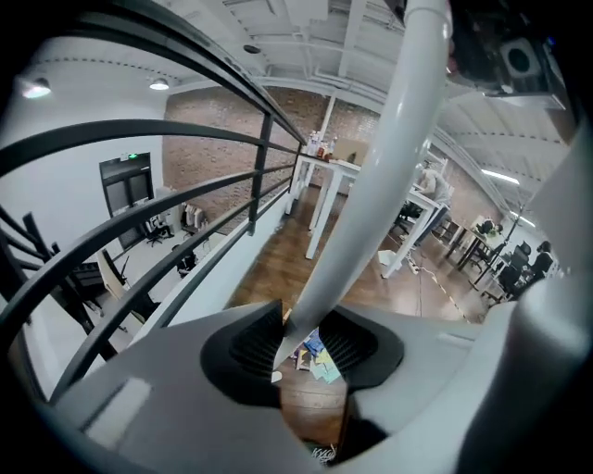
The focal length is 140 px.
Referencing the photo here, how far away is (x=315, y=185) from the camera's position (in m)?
3.71

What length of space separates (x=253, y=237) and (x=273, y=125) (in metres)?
3.46

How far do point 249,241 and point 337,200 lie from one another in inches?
101.70

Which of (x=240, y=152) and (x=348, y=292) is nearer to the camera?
(x=348, y=292)

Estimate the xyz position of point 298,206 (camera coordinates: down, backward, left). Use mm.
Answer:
(-398, -2126, -34)

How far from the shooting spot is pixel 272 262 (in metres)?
1.00

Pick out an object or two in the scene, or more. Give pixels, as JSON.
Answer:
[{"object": "trash", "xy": [315, 361]}, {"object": "long white pole", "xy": [372, 184]}]

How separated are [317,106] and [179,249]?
4.00m

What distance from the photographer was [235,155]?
3512mm

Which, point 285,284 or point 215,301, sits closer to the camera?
point 215,301

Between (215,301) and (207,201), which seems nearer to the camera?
(215,301)

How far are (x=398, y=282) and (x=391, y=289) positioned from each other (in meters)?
0.17

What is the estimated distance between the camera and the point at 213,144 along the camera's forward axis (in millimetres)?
3417

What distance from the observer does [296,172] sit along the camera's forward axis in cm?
150.1

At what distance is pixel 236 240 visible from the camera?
2.574ft

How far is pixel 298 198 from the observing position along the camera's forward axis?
8.149 ft

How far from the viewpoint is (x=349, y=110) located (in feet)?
8.57

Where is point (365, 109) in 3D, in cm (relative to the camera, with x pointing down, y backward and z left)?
(-300.5, -253.1, -167.9)
